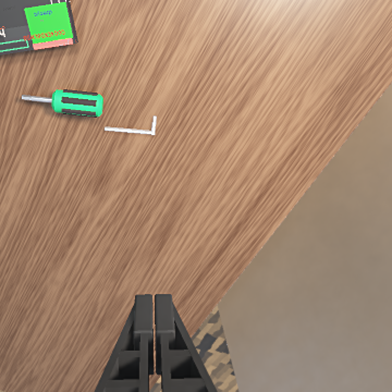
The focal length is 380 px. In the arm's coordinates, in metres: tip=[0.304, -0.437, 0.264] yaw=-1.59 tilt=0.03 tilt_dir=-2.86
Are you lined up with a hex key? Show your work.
Hex key: pixel (135, 131)
Spot straight below the gripper: (147, 125)
Gap right in the image: about -0.013 m
Gap up in the image: about -0.006 m
Image right, in the arm's axes = (cos(yaw), sin(yaw)) = (cos(-1.59), sin(-1.59)) = (-0.019, -1.000)
Image up, in the arm's axes = (-sin(yaw), cos(yaw)) = (1.000, -0.019)
Move = gap right * image right + gap up * image up = -0.013 * (-0.019, -1.000) + (-0.006) * (1.000, -0.019) = (-0.006, 0.013) m
New position = tip + move = (0.304, -0.437) + (-0.006, 0.013) = (0.298, -0.424) m
Distance to move = sqrt((-0.006)^2 + 0.013^2) = 0.014 m
Lined up (within 0.02 m)? 0.014 < 0.02, so yes
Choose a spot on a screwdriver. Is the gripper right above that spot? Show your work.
Screwdriver: pixel (73, 103)
Spot straight below the gripper: (147, 125)
Gap right in the image: about -0.073 m
Gap up in the image: about 0.029 m
Image right, in the arm's axes = (cos(yaw), sin(yaw)) = (cos(-1.59), sin(-1.59)) = (-0.019, -1.000)
Image up, in the arm's axes = (-sin(yaw), cos(yaw)) = (1.000, -0.019)
Move = gap right * image right + gap up * image up = -0.073 * (-0.019, -1.000) + 0.029 * (1.000, -0.019) = (0.030, 0.072) m
New position = tip + move = (0.304, -0.437) + (0.030, 0.072) = (0.334, -0.365) m
Distance to move = sqrt(0.030^2 + 0.072^2) = 0.078 m
Lined up (within 0.02 m)? 0.078 >= 0.02, so no
